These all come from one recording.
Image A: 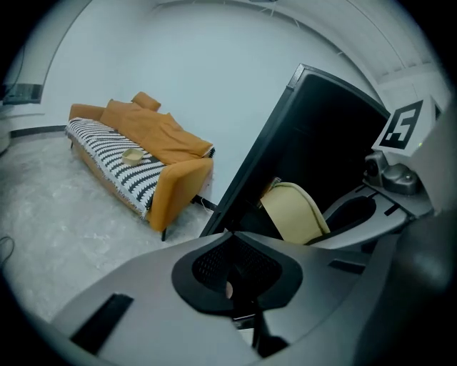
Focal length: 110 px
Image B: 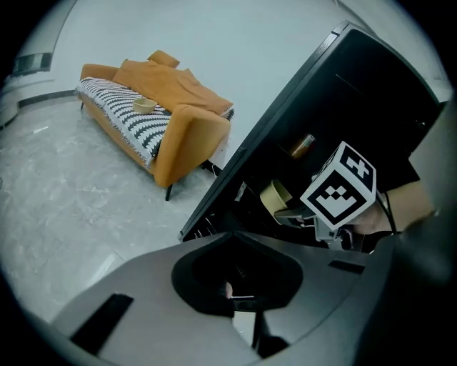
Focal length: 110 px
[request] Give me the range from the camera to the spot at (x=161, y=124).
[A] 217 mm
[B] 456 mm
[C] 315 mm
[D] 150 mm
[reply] [B]
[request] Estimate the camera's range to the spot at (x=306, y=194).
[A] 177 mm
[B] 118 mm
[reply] [B]
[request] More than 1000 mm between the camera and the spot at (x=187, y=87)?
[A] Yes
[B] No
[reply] [B]
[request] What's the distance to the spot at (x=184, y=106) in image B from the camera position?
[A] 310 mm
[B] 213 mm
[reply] [A]
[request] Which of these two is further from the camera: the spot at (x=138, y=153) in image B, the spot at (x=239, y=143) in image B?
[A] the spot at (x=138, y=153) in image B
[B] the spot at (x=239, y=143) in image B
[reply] [B]
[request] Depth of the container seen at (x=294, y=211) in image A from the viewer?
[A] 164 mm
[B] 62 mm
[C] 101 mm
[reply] [C]
